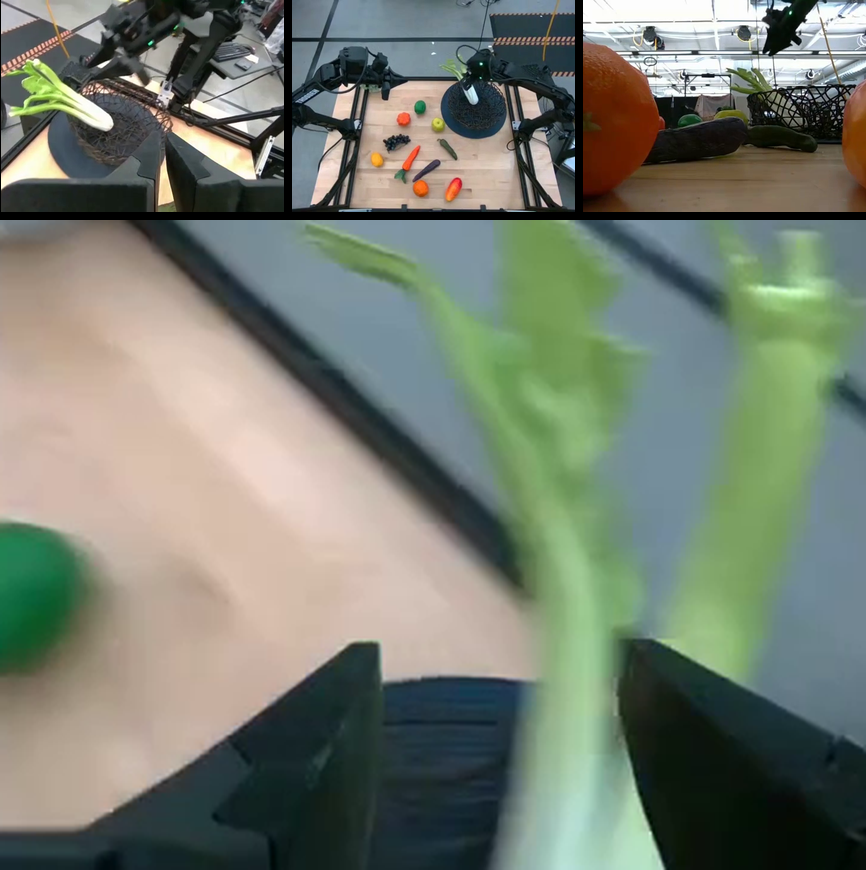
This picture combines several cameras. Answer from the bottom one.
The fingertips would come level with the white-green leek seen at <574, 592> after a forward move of 9.4cm.
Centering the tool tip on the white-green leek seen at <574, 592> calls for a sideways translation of 2.9cm right.
